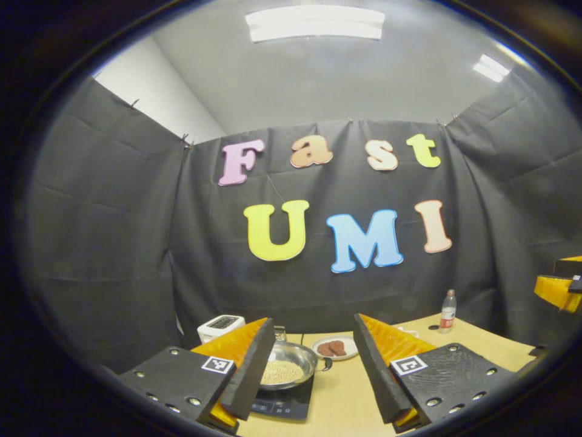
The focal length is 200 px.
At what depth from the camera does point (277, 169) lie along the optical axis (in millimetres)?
1113

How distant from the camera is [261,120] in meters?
2.51

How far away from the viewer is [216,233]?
1.04 metres

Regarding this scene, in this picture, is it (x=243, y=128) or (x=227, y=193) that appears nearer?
(x=227, y=193)

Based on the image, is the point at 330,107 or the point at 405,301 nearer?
the point at 405,301

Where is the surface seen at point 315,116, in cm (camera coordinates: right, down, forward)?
(30.5, -164.6, 239.6)

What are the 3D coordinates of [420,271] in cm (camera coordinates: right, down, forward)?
(67.0, 31.8, 81.3)

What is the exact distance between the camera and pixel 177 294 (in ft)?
3.06

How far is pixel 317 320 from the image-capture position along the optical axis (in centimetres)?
85.5

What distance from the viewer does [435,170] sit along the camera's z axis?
3.149 feet

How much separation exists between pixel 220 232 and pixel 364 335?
3.399 ft

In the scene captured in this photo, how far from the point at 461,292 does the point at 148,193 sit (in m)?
1.87

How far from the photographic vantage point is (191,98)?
1.83 metres

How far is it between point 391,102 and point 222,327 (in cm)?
305.8

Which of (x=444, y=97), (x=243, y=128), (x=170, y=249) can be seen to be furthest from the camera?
(x=243, y=128)

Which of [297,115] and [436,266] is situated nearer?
[436,266]

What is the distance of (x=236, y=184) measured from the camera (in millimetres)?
1123

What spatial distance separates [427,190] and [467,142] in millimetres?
543

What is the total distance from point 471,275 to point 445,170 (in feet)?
2.56

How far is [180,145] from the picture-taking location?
4.183 ft

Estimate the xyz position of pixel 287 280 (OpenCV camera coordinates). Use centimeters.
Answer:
(-2.5, 35.5, 93.2)

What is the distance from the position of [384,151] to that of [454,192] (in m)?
0.55

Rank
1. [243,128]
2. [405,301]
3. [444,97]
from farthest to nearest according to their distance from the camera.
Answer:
[243,128]
[444,97]
[405,301]
